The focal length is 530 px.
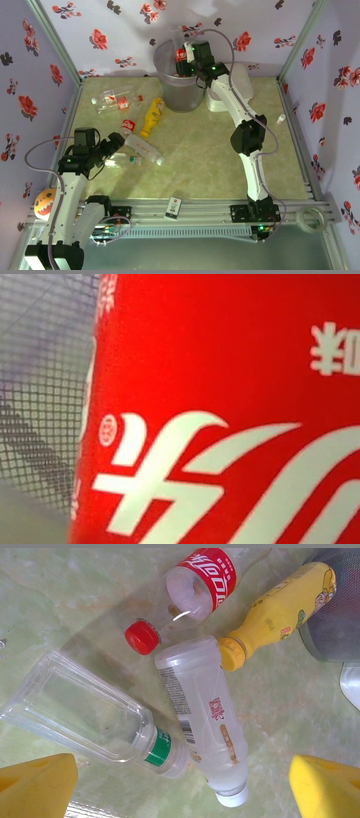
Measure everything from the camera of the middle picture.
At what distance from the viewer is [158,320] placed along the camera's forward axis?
0.063 m

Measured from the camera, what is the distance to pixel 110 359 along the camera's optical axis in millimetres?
68

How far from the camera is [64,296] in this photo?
18.7 centimetres

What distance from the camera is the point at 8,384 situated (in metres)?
0.184

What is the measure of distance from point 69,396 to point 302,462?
16.0 centimetres

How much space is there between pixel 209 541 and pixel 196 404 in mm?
14

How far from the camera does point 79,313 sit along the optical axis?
0.633 ft

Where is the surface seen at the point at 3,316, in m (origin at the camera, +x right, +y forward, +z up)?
(-0.054, 0.176, 0.029)

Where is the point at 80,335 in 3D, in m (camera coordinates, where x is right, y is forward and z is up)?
(-0.034, 0.197, 0.026)

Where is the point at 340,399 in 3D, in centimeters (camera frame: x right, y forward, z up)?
(1.7, 5.3, 0.1)

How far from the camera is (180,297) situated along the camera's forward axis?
6.2cm

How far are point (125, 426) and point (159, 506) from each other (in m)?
0.011

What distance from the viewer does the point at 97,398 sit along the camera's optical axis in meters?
0.069

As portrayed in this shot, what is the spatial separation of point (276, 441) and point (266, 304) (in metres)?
0.015

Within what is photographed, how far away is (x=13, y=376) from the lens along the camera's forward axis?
0.605 feet

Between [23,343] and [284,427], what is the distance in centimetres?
14.5

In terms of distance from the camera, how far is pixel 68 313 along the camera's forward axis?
0.190 meters
